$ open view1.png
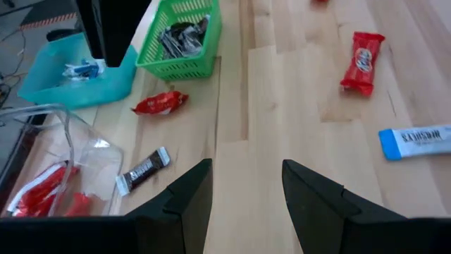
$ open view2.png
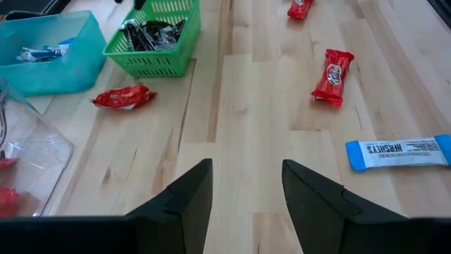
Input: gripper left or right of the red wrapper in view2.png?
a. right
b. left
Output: b
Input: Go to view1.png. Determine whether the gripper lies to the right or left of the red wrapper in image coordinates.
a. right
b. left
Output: b
